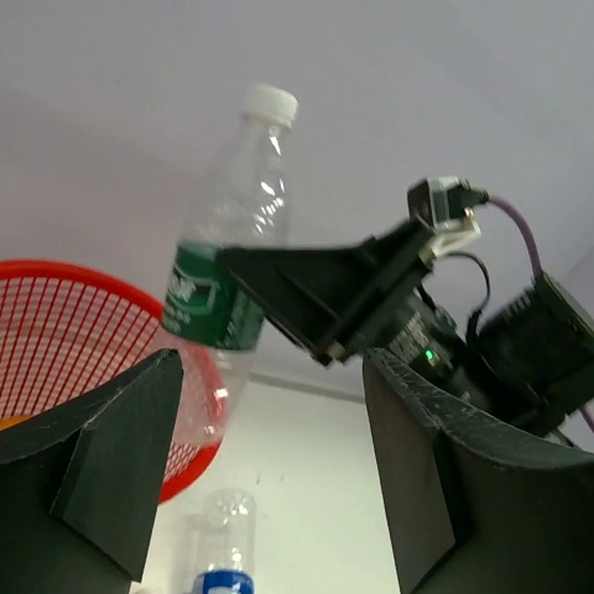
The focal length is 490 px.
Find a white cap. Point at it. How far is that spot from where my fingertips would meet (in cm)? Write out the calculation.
Where the fingertips would meet: at (270, 356), depth: about 14.9 cm
White cap: at (270, 104), depth: about 28.4 cm
Forward = object depth - fingertip depth = 28.4 - 14.9 = 13.5 cm
Right of the fingertips: about -0.5 cm
Down from the fingertips: about -13.3 cm
Distance = sqrt(forward^2 + right^2 + down^2) = sqrt(13.5^2 + (-0.5)^2 + (-13.3)^2) = 19.0 cm
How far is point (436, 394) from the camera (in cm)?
10.4
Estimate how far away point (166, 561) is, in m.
0.526
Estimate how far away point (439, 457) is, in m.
0.075
